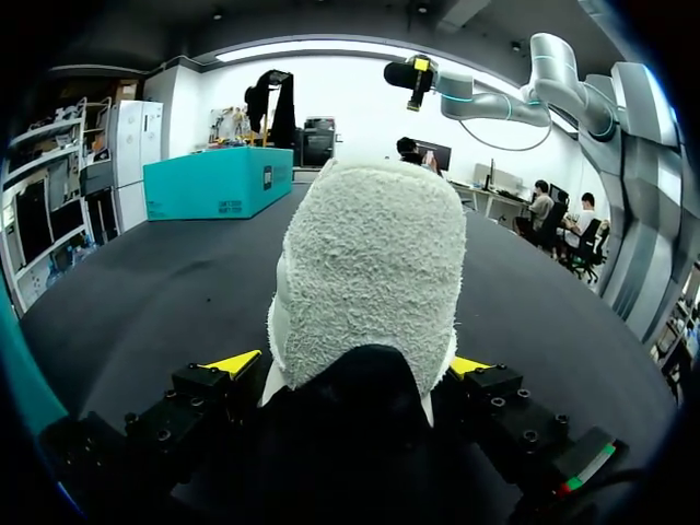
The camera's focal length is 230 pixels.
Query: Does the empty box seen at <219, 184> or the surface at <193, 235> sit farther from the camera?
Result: The empty box seen at <219, 184>.
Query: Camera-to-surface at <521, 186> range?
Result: 9.2 ft.
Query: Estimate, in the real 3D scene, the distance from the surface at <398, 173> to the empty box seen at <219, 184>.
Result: 1.4 ft.
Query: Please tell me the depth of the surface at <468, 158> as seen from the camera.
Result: 9.2 ft.
